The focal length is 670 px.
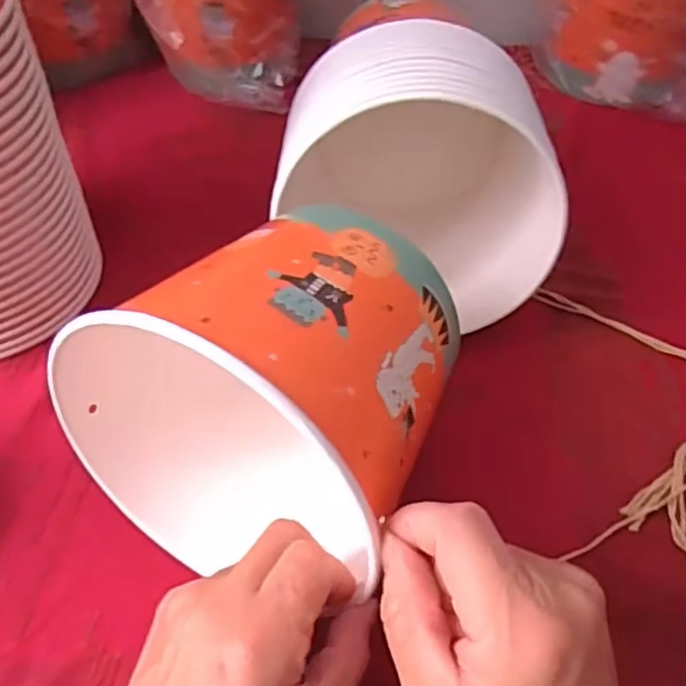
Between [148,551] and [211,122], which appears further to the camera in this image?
[211,122]

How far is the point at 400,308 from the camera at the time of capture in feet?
0.968

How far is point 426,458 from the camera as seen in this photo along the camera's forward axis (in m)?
0.379

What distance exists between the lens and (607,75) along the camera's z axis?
0.637m

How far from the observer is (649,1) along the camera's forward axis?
583mm

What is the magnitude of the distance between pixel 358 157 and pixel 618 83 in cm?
31.6

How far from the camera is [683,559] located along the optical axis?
349 millimetres

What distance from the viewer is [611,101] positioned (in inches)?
25.86

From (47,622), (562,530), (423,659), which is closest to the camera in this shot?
(423,659)

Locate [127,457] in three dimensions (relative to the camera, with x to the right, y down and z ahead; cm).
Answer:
(-10.8, 5.8, 33.5)

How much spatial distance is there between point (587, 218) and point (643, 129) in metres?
0.158

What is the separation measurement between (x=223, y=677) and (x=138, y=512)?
12.9 centimetres

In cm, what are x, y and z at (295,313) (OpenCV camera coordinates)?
(-1.8, -1.1, 25.8)

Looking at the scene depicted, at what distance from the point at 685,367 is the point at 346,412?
0.981 feet

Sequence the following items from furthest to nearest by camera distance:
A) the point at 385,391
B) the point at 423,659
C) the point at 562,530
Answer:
1. the point at 562,530
2. the point at 385,391
3. the point at 423,659

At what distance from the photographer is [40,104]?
1.350ft

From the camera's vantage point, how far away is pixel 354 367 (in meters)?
0.259

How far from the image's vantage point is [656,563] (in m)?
0.350

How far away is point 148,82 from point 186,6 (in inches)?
3.90

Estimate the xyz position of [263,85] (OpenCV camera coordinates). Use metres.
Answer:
(-0.077, -0.248, 0.643)

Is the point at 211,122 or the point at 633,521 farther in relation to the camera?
the point at 211,122

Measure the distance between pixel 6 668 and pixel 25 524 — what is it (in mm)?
73
